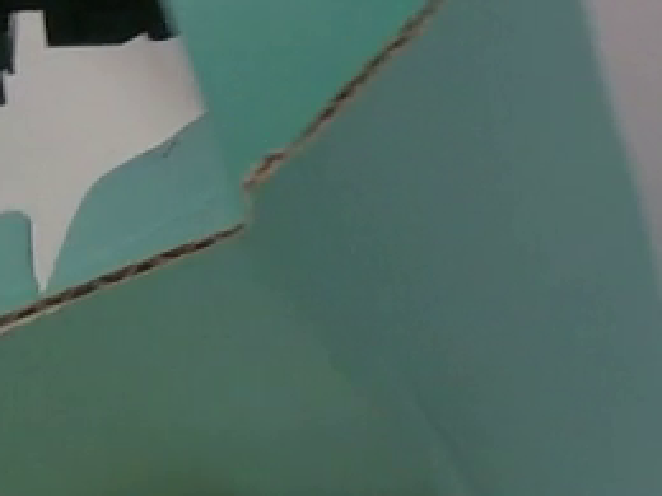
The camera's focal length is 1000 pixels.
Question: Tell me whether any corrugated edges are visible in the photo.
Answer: Yes, corrugated edges are visible.

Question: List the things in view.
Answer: A green cardboard box with a white-and-black printed design

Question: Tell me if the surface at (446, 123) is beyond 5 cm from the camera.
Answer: yes

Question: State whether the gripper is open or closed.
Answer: The gripper can't be seen clearly in this photo, so its state can't be told.

